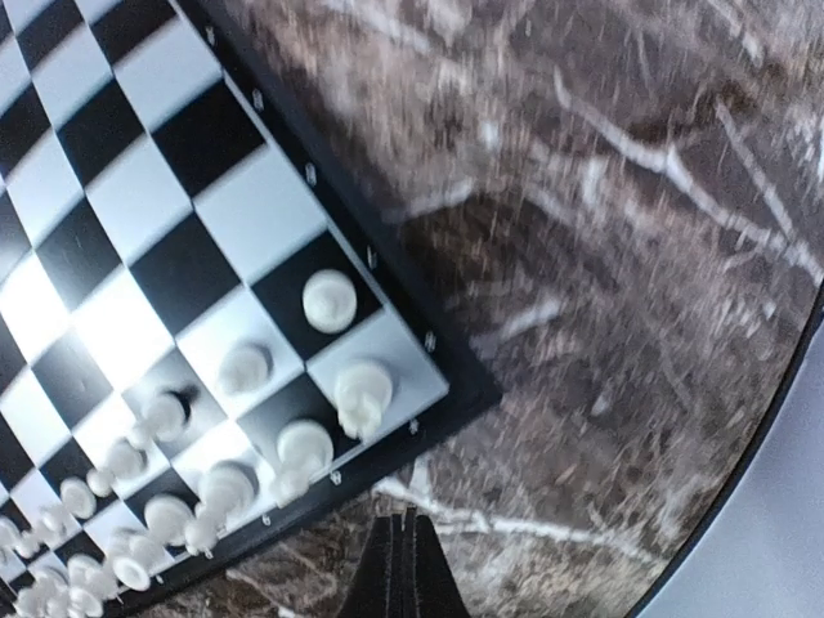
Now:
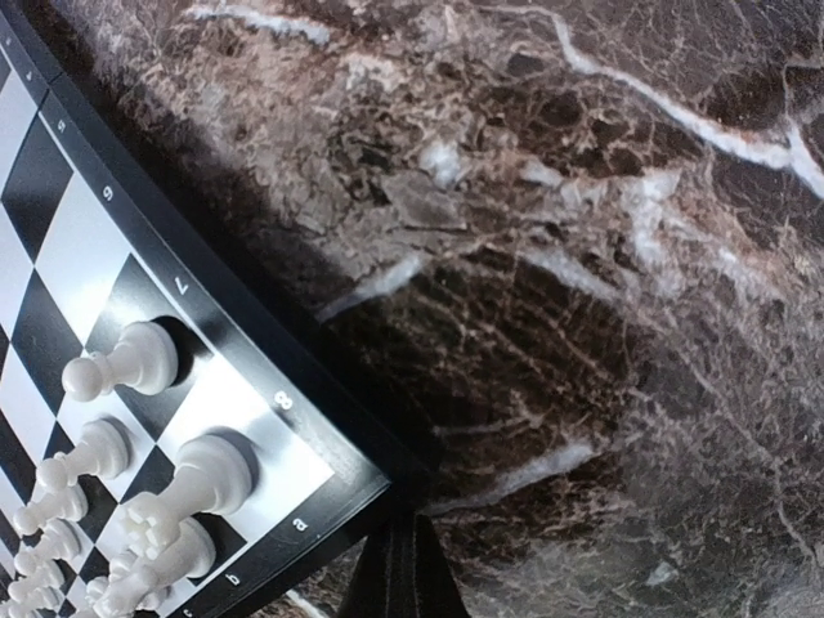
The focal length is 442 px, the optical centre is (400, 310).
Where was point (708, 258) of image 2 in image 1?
[618, 210]
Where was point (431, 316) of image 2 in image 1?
[475, 221]
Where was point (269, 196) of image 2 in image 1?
[381, 138]
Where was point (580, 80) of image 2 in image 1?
[562, 111]
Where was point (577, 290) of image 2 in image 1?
[552, 217]
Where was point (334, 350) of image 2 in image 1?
[415, 236]
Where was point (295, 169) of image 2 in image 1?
[401, 126]
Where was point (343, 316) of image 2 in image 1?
[422, 217]
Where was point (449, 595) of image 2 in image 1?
on the gripper
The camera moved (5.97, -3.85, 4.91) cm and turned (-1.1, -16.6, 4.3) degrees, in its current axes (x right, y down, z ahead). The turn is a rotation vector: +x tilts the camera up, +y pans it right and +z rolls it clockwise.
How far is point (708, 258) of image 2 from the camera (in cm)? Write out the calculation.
Same point in image 1: (618, 210)
Lens distortion: too large to triangulate
Depth ~ 7.3 cm
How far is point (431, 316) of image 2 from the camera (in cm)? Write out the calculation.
Same point in image 1: (475, 221)
Lens distortion: small
Without the rotation = (475, 221) rotated by (1.1, 16.6, -4.3) degrees = (610, 192)
Disparity in x = 610 - 431 = 179 px
Pixels from centre = 610 - 400 = 210 px
Depth = (focal length * move right - pixels from centre * move ahead) / disparity = (442 * 5.97 - 210 * 4.91) / 179 = (2638.74 - 1031.1) / 179 = 1607.64 / 179 = 9.0 cm
